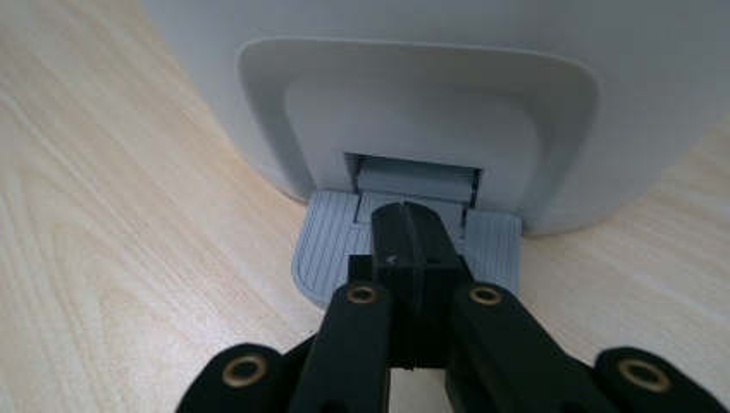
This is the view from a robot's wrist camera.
closest between the grey foot pedal at pixel column 333, row 246 and point column 400, row 73 - point column 400, row 73
closer one (point column 445, row 141, point column 24, row 238) - point column 445, row 141
point column 235, row 288 depth (from camera) - 0.127 m
camera range gap point column 152, row 367 over point column 398, row 315 - 0.041 m
point column 343, row 76 camera distance - 0.078 m
straight-line distance the grey foot pedal at pixel column 333, row 246 to point column 235, row 288 - 0.049 m
3D distance between point column 152, row 367 and point column 398, row 315 - 0.088 m
